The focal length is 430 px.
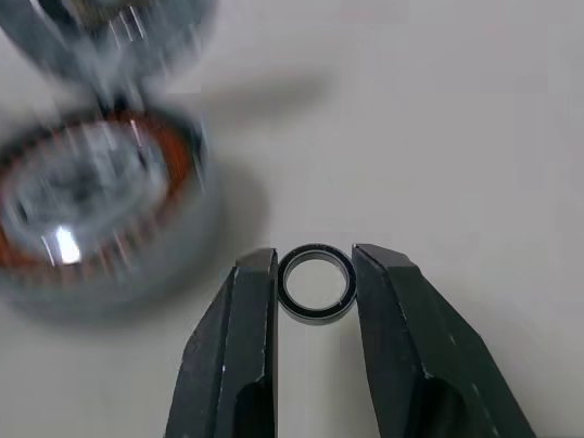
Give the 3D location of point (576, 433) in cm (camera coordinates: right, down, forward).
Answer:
(6.8, 5.2, 10.7)

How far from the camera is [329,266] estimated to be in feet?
0.452

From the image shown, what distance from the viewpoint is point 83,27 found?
6.40 inches

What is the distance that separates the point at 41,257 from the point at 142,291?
0.033m

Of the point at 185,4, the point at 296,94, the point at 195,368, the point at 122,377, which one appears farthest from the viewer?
the point at 296,94

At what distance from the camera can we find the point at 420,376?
64 millimetres

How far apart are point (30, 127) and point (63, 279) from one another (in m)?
0.082

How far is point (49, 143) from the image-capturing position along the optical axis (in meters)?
0.162

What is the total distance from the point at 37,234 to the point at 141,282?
40mm

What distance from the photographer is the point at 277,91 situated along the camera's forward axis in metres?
0.212

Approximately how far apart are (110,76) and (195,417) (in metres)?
0.151

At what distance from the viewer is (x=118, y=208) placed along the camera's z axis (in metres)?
0.138

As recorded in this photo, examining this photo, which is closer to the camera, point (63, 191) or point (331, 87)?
point (63, 191)

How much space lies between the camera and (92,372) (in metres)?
0.124

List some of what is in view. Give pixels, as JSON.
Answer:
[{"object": "small dark ring", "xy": [314, 283]}]

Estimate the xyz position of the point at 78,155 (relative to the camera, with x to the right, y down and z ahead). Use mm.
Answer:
(-81, -24, 157)

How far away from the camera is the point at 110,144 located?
0.523 ft
